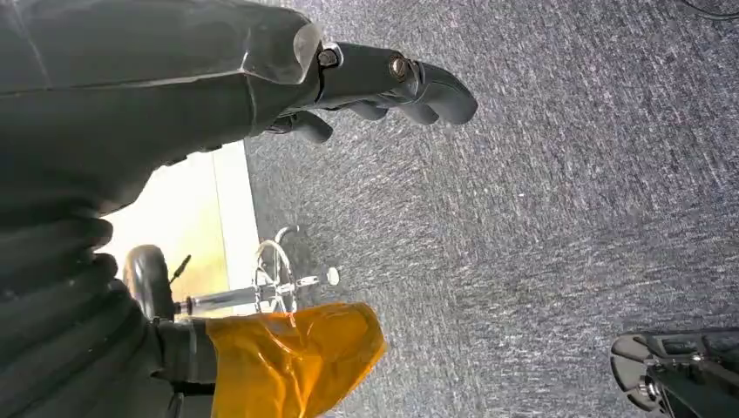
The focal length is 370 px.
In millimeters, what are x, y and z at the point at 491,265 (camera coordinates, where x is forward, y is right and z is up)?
(688, 212, -100)

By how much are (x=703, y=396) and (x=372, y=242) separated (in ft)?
2.23

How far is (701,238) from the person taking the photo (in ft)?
1.51

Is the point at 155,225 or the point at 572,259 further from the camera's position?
the point at 155,225

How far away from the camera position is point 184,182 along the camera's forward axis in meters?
1.30

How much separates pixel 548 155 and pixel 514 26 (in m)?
0.23

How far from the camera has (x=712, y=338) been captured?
443 millimetres

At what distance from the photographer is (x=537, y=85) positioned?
60.6 centimetres

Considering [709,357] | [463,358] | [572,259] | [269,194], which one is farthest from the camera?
[269,194]

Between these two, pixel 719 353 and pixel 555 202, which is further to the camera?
pixel 555 202

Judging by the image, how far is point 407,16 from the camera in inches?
32.13

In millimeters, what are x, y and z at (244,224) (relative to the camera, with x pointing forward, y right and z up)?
(1417, -500, -50)

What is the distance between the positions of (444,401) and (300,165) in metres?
0.78

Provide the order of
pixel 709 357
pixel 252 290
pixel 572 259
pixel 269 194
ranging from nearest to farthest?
pixel 709 357 < pixel 572 259 < pixel 252 290 < pixel 269 194

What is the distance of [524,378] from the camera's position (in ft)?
2.12

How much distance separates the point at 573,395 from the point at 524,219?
0.29 meters

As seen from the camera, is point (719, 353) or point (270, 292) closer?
point (719, 353)

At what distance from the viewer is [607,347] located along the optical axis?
54.4cm

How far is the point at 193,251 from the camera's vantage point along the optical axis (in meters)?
1.26

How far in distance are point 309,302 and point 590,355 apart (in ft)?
2.67

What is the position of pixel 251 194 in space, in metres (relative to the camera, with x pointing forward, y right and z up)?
(1.469, -0.491, 0.065)

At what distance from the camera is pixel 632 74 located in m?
0.51

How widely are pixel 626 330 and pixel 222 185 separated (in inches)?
51.67
